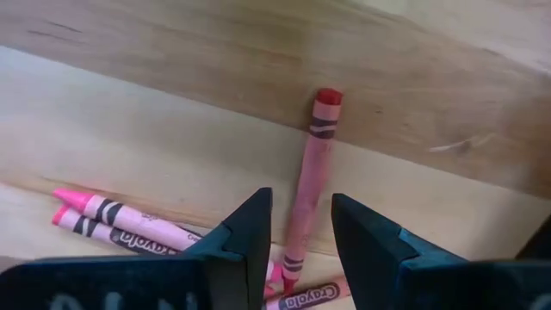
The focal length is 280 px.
> What is the depth value of the point at (474, 187)?
~0.11 m
> What's the distance to the point at (342, 52) from the camera position?
~0.09 m
> Tell me the distance between the point at (508, 217) and the point at (22, 45).
~0.19 m
> Does the camera see the point at (479, 253) at a greater distance than the point at (213, 139)?
yes
